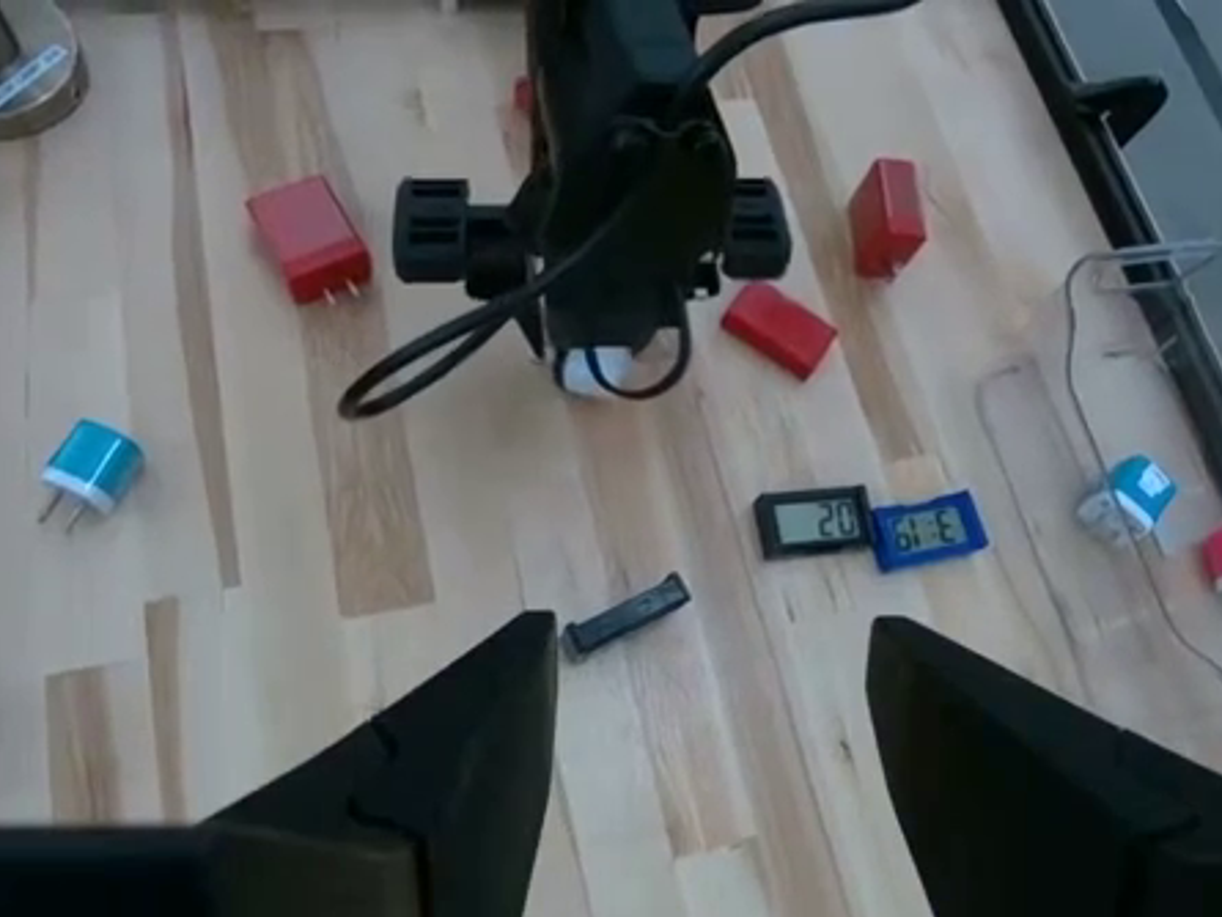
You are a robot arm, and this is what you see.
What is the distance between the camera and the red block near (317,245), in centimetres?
47cm
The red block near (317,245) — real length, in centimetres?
6cm
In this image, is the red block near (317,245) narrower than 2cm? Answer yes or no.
No
